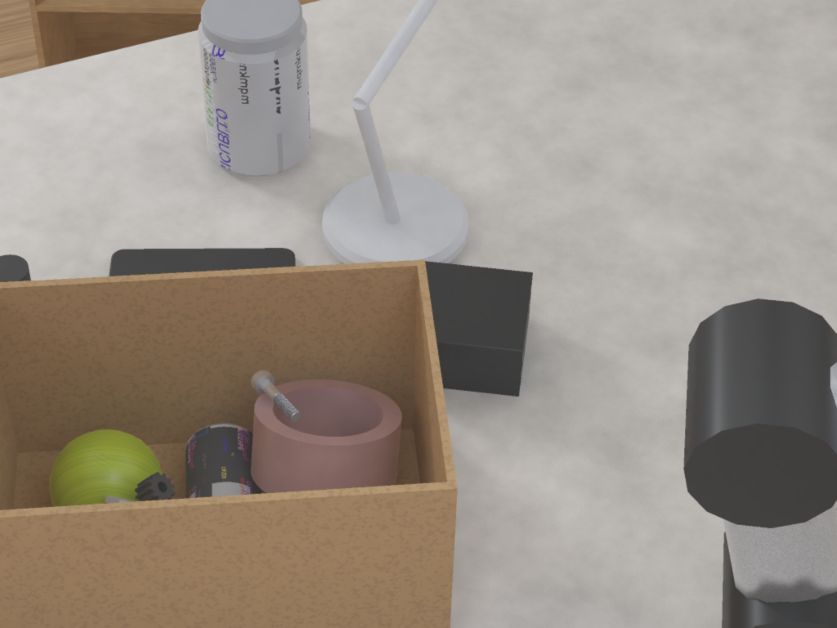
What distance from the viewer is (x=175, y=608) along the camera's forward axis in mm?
1167

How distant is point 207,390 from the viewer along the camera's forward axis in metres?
1.311

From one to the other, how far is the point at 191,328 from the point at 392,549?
0.230m

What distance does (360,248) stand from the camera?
1477mm

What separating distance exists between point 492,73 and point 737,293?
338 millimetres

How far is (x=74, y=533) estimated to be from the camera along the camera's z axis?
1104mm

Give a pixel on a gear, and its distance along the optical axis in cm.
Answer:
(155, 488), 120.6 cm

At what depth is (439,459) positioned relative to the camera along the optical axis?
115.7cm

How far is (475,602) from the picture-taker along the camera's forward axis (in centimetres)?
125.7

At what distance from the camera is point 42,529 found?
109.8 centimetres

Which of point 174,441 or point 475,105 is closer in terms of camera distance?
point 174,441

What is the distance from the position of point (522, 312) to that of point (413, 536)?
29.3 centimetres

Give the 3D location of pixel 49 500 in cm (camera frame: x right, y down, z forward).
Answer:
(-26.2, 13.2, 130.9)

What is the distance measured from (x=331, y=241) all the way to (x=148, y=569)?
16.67 inches

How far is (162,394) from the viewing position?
131.0 centimetres

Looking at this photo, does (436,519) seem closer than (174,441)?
Yes

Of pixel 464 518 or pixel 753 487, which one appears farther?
pixel 464 518

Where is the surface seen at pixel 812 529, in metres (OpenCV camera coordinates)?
(0.216, 0.118, 1.010)
